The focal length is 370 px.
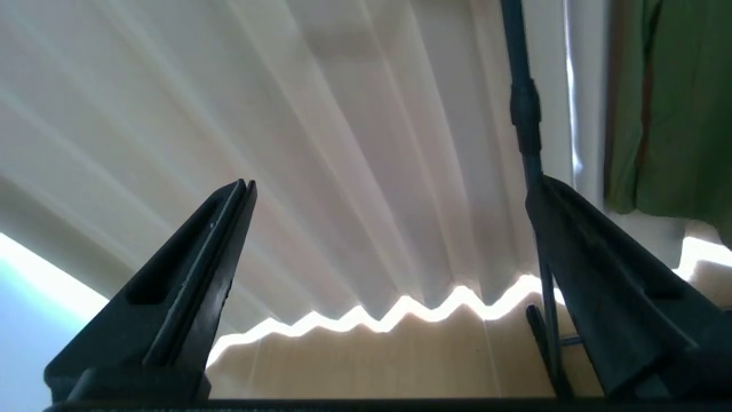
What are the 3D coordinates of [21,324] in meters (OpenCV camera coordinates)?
(-0.879, 0.308, 0.957)

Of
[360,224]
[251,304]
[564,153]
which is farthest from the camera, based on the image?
[251,304]

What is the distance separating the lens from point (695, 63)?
0.537 m

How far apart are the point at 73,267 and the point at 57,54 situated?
28.08 inches

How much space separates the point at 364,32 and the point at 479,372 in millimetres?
944

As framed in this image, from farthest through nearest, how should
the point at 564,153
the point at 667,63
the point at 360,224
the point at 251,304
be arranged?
the point at 251,304
the point at 360,224
the point at 564,153
the point at 667,63

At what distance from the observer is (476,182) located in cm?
85.8

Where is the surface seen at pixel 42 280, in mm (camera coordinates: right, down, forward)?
(-883, 209, 1026)

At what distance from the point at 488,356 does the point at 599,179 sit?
58.5cm

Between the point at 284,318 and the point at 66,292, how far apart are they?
2.166 ft

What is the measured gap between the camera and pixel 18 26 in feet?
1.945

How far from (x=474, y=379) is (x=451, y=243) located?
15.60 inches

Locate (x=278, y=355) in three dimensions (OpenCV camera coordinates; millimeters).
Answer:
(-304, 549, 1363)

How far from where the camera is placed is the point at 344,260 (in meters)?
1.069

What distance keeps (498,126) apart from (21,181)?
107.4 centimetres

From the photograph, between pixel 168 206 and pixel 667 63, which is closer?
pixel 667 63

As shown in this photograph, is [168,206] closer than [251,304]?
Yes

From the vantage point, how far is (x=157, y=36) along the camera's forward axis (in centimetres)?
59.6

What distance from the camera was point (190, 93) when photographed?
0.671 meters

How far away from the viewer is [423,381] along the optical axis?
1.105 meters

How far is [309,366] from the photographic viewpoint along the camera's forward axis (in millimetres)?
1290

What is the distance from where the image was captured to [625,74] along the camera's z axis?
0.640m

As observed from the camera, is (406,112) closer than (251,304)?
Yes
